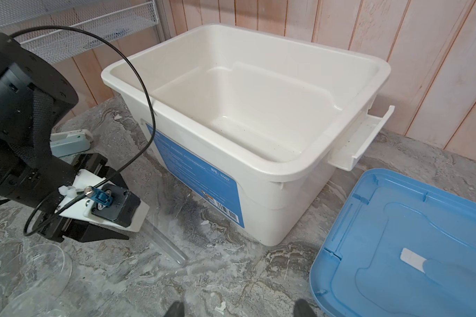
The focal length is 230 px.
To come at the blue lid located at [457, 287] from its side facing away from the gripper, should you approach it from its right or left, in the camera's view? right
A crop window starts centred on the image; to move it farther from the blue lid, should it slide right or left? left
